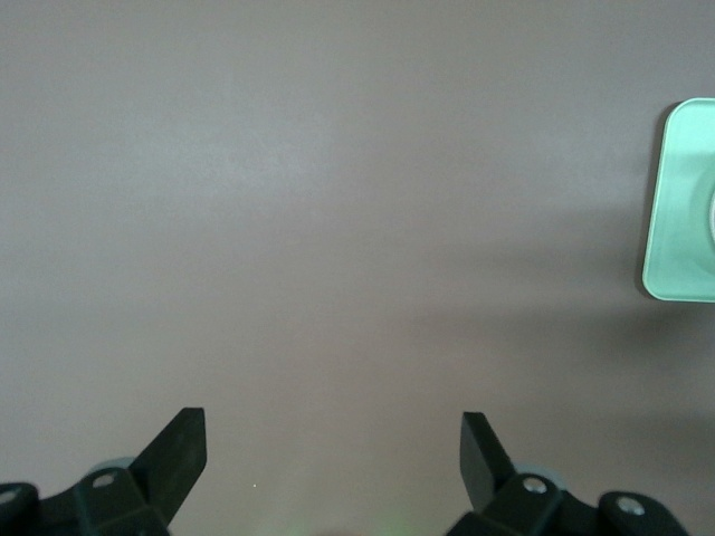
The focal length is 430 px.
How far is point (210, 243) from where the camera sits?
610 millimetres

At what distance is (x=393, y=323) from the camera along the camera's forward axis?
0.619 metres

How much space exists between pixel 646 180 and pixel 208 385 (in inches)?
26.83

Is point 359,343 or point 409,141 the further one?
point 359,343

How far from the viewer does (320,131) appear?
0.582 metres

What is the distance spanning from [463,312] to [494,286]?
5.6 cm

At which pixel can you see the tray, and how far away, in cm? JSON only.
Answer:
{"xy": [677, 223], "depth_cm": 58.5}

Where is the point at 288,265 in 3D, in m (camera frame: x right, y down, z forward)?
(-0.102, -0.011, 0.611)

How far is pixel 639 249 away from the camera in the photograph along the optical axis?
593mm

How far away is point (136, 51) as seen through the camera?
1.883ft

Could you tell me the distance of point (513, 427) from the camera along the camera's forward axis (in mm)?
636

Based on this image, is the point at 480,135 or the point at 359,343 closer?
the point at 480,135

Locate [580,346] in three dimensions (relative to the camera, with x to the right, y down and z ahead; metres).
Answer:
(0.314, 0.106, 0.616)

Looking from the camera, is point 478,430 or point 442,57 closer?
point 478,430

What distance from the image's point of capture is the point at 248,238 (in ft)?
1.991

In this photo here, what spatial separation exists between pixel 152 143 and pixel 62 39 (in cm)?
17.6

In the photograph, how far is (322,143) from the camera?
1.918 ft

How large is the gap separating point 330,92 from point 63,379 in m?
0.577
